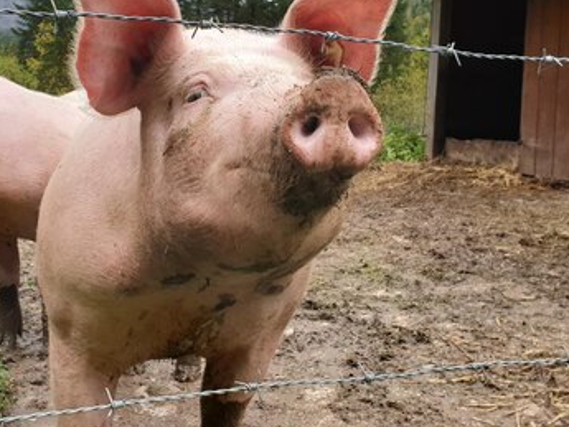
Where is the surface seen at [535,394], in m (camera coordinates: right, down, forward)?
(0.95, 0.68, 2.95)

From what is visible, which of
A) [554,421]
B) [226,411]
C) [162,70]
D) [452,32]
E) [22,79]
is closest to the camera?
[162,70]

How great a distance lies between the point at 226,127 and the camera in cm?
126

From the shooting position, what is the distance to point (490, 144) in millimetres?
8650

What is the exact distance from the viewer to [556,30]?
7565 millimetres

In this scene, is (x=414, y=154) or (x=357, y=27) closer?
(x=357, y=27)

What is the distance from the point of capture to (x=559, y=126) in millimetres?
7492

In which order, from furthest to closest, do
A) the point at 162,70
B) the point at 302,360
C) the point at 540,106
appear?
the point at 540,106 → the point at 302,360 → the point at 162,70

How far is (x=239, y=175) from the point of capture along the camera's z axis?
3.95 feet

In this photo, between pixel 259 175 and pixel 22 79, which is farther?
pixel 22 79

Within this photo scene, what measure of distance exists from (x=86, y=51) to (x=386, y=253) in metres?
4.24

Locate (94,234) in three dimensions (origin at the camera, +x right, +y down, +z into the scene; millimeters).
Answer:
(-391, 43, 1570)

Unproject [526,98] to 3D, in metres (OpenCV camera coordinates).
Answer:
(2.56, -1.22, 8.02)

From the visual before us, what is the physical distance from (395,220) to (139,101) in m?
5.30

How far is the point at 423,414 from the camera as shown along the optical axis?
9.22 ft

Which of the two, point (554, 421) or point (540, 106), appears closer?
point (554, 421)

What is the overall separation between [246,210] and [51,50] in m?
25.5

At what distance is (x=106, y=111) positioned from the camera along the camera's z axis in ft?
5.01

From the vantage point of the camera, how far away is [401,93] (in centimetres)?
1666

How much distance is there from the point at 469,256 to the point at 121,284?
411cm

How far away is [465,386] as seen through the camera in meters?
3.05

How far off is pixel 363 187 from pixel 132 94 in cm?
707

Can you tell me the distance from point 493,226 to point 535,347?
275cm
